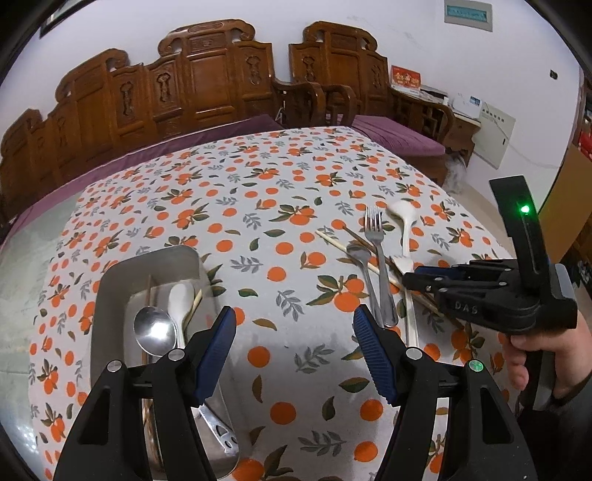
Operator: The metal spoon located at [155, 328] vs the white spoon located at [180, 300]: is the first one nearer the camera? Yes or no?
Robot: Yes
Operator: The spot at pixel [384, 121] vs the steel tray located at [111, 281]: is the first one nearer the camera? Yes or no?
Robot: No
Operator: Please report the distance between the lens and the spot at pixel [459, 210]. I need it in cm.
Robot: 36.3 cm
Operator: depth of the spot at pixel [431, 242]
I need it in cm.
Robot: 29.8 cm
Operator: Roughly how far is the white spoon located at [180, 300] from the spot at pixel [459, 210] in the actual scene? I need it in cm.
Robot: 48.9 cm
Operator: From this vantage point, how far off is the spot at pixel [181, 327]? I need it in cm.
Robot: 18.9 cm
